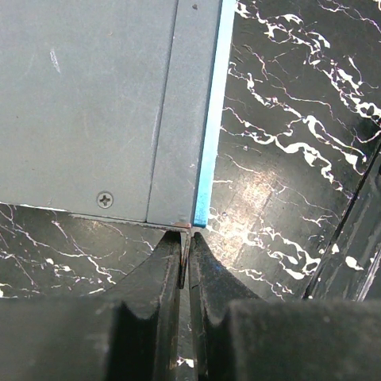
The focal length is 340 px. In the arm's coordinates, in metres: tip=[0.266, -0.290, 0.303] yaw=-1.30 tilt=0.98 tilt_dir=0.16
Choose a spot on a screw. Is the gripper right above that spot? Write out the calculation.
Screw: pixel (105, 200)
Going straight down, the gripper lands at: (150, 228)
Error right in the image ≈ -0.030 m
Error up in the image ≈ 0.011 m
Image right, in the arm's axes = (cos(yaw), sin(yaw)) = (cos(-1.30), sin(-1.30)) = (0.267, -0.964)
Image up, in the arm's axes = (-sin(yaw), cos(yaw)) = (0.964, 0.267)
Move = error right × image right + error up × image up = -0.030 × (0.267, -0.964) + 0.011 × (0.964, 0.267) = (0.003, 0.032) m
Goal = tip + move = (0.266, -0.290) + (0.003, 0.032) = (0.269, -0.258) m
Distance to move = √(0.003² + 0.032²) = 0.032 m
Lined up (within 0.02 m)? 0.032 ≥ 0.02, so no
